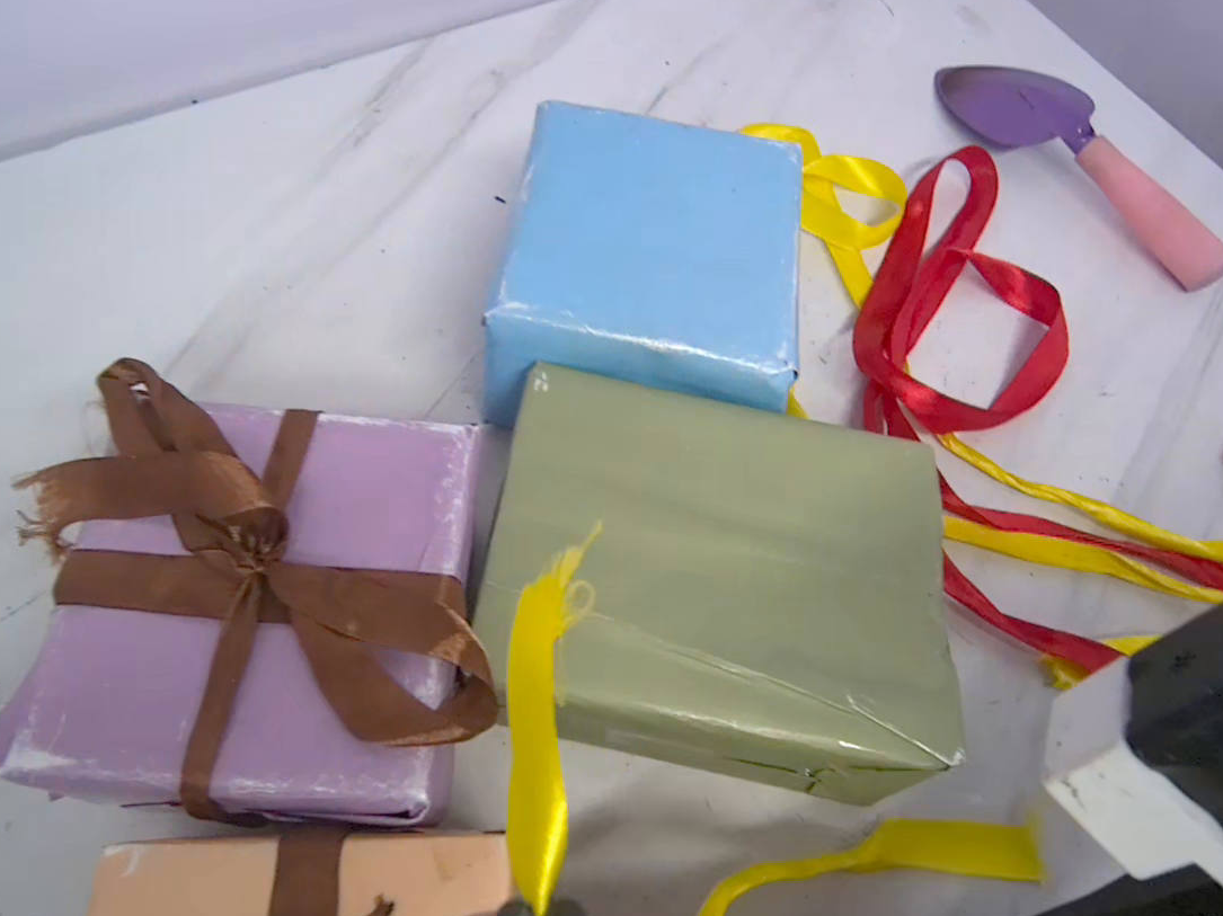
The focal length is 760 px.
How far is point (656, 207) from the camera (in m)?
0.34
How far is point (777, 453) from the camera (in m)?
0.31
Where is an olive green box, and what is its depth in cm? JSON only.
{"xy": [716, 575], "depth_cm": 28.2}
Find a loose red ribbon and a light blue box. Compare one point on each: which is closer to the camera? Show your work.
Loose red ribbon: pixel (884, 339), depth ≈ 40.2 cm
Light blue box: pixel (648, 236), depth ≈ 33.6 cm
Compare the depths: 33.6 < 40.2
Closer to the camera: light blue box
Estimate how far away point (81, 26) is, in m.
0.45
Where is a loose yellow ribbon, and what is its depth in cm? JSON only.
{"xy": [848, 190], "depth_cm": 46.6}
